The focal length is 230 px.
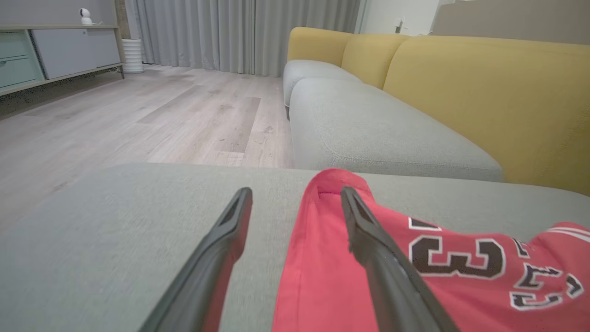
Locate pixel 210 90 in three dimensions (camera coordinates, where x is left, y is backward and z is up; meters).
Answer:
(0.868, -2.309, 0.886)

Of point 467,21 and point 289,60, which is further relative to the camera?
point 289,60

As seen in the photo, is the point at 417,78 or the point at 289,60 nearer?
the point at 417,78

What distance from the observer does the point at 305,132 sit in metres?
0.796

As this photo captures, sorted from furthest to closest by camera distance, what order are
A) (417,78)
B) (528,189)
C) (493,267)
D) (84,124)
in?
1. (84,124)
2. (417,78)
3. (528,189)
4. (493,267)

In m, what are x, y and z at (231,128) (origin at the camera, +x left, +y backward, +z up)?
(0.421, -1.484, 0.310)

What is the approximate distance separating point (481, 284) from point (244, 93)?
244.0cm

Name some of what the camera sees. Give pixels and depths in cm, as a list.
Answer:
- garment (323,277): 20.4 cm

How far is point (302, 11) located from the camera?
9.936 ft

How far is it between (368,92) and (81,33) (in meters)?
2.284

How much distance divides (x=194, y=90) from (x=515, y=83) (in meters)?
2.342

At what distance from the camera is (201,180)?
1.126 feet

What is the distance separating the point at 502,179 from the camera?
629 mm

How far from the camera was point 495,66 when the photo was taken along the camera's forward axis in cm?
72.5

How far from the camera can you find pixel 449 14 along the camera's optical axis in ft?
4.503

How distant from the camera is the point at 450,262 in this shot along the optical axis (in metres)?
0.207

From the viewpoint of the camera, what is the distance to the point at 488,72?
0.750 metres

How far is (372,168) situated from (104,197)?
518 mm
